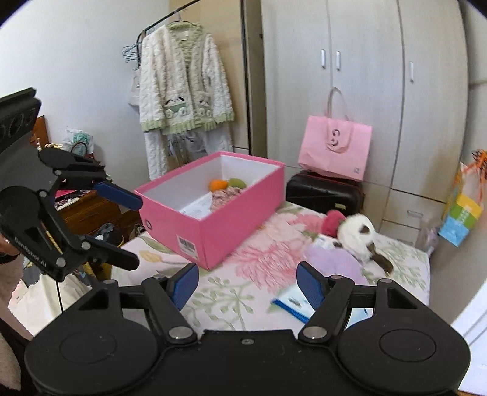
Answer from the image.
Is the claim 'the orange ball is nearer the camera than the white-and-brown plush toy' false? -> yes
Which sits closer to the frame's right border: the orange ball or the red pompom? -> the red pompom
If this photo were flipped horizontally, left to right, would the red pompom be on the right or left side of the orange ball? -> left
